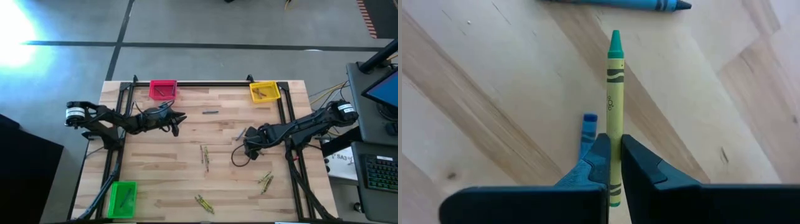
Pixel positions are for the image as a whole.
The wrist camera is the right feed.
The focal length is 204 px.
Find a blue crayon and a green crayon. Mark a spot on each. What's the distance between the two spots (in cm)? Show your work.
Blue crayon: pixel (588, 130), depth ~ 12.2 cm
Green crayon: pixel (614, 93), depth ~ 9.8 cm
Difference across the image ~ 2.4 cm
Depth difference = 12.2 - 9.8 = 2.4 cm
Straight-line distance = sqrt(difference across the image**2 + depth difference**2) = sqrt(2.4**2 + 2.4**2) = 3.4 cm
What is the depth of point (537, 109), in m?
0.120
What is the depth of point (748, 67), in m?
0.135
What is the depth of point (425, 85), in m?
0.111
